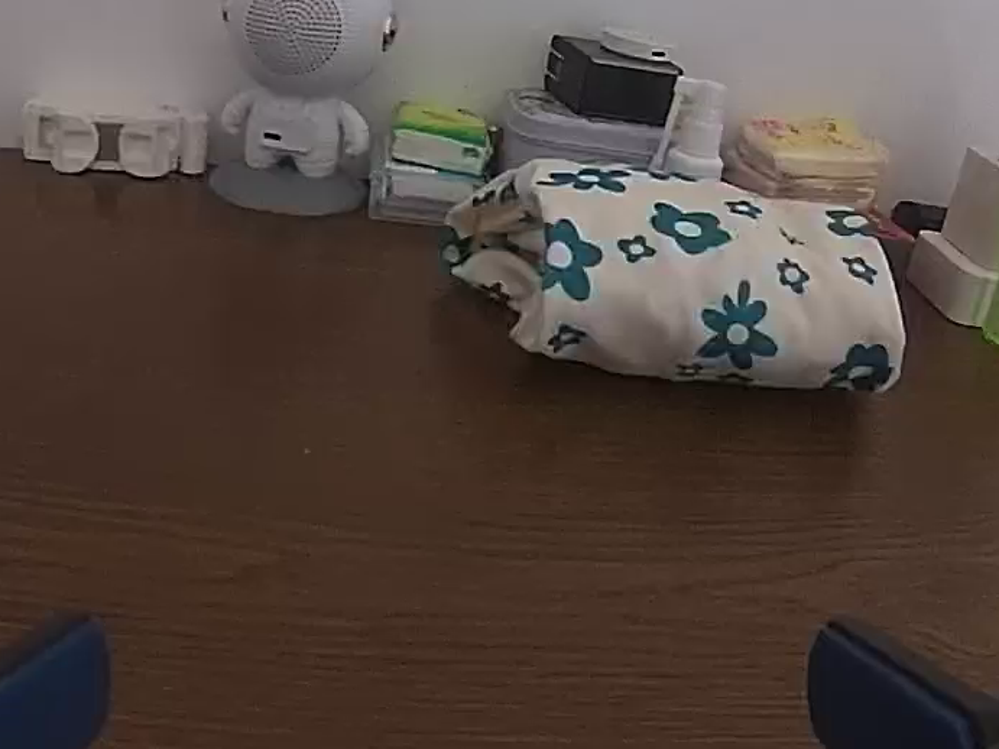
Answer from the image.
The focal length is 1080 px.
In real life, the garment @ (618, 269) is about 7.4 inches long.
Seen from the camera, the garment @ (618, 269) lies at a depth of 14.8 inches.
